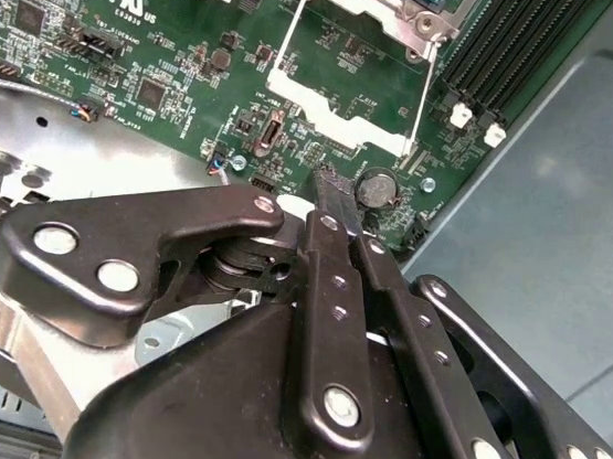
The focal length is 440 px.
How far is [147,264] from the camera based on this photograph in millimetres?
76

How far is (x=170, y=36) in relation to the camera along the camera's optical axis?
190 mm

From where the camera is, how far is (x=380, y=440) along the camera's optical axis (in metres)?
0.07

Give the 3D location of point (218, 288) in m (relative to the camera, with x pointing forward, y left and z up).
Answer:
(0.112, 0.023, -0.015)

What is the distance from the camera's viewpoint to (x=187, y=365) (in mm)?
64

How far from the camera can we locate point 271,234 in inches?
4.42

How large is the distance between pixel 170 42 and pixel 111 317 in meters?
0.16

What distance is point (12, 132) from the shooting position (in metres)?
0.23

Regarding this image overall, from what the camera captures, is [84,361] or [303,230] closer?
[84,361]

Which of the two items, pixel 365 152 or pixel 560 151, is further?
pixel 365 152

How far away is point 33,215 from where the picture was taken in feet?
0.23

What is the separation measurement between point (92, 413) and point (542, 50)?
0.725ft

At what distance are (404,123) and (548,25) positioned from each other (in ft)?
0.24

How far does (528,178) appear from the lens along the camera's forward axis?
19.8 cm

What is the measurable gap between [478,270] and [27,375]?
18.3cm

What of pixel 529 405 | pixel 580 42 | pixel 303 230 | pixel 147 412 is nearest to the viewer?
pixel 147 412

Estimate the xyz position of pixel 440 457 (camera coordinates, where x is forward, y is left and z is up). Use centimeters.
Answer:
(7.1, -2.1, -3.6)

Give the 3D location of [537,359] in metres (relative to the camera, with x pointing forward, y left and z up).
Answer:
(0.159, -0.082, -0.046)

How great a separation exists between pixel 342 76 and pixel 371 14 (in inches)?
1.21

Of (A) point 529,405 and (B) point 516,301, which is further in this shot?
(B) point 516,301

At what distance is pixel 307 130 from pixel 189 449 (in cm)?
18.1

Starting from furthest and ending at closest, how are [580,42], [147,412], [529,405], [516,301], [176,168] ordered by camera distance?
1. [176,168]
2. [580,42]
3. [516,301]
4. [529,405]
5. [147,412]

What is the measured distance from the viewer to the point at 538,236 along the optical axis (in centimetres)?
18.0
